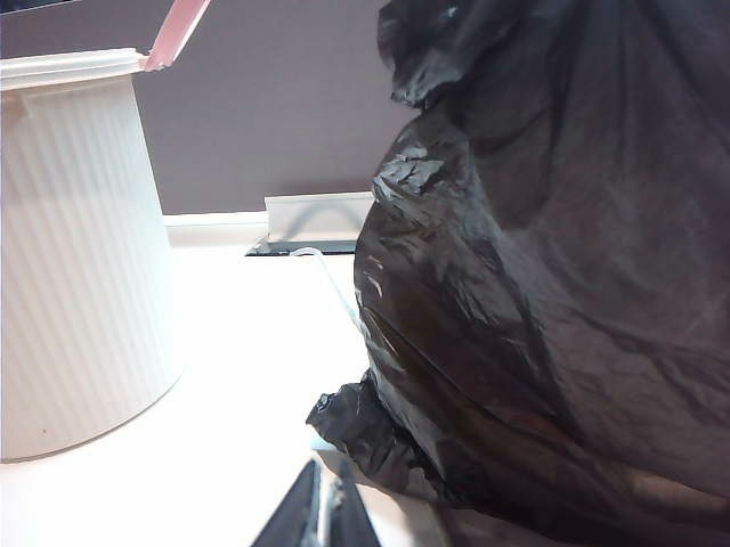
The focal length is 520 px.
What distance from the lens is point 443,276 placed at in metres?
0.220

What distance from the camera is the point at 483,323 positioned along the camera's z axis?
208mm

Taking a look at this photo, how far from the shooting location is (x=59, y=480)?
353 mm

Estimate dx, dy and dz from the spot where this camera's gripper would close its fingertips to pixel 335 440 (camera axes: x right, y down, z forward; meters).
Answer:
(-0.013, 0.066, 0.222)

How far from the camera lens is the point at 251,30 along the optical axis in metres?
0.690

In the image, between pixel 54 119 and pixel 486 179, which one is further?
pixel 54 119

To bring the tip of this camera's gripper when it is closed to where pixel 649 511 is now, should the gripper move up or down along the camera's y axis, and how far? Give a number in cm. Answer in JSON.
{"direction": "down", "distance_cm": 5.6}

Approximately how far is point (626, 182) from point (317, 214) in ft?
2.124

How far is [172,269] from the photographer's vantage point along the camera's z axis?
0.439 m

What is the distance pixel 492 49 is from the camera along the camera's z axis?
13.6 cm

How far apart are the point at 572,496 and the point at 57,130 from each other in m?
0.337

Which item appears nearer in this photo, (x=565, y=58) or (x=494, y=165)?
(x=565, y=58)

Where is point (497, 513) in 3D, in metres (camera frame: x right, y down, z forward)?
(0.066, 0.127, 0.273)

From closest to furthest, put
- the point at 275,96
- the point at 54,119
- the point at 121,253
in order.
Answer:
1. the point at 54,119
2. the point at 121,253
3. the point at 275,96

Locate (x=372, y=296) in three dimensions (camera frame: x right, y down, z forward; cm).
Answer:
(0.0, 1.2, 25.5)

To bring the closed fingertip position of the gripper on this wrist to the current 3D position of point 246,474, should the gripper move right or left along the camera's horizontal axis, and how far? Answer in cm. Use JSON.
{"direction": "left", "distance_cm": 7.2}

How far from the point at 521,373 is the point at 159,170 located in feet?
2.486

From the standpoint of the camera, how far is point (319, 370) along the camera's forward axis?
43.4 centimetres

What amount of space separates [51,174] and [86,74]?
63 millimetres

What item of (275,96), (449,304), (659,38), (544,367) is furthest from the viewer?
(275,96)

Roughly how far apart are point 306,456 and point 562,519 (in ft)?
0.555

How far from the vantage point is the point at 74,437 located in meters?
0.377

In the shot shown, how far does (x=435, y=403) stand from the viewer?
0.773ft

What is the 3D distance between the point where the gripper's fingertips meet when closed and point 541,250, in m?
0.087

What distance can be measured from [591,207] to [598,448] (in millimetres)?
102

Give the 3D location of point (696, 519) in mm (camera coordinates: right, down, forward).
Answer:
(123, 94, 196)

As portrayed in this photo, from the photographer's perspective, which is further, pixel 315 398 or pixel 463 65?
pixel 315 398
